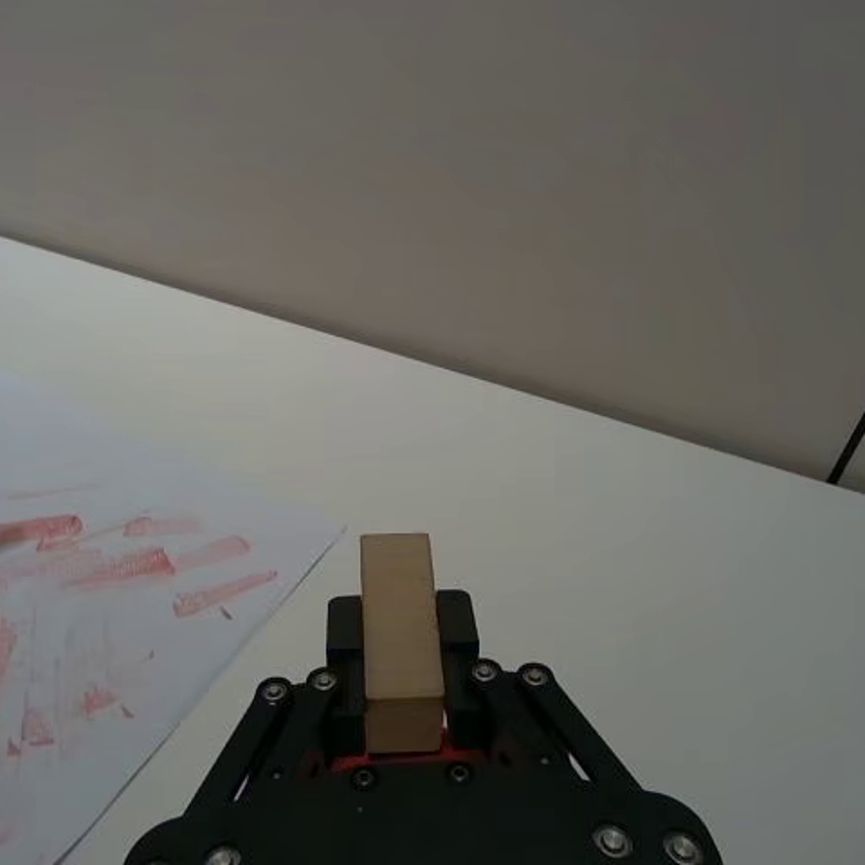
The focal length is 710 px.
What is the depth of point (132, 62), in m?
0.440
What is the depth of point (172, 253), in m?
0.495
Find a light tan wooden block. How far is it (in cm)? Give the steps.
Location: (400, 635)
Opposite edges: (363, 645), (441, 642)
Size in the image = √((441 − 363)² + (645 − 642)²) = 78 px
True size ≈ 1.7 cm
Depth = focal length × true size / size in the image = 710 × 1.7 / 78 = 15.5 cm
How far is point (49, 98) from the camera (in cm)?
47.9
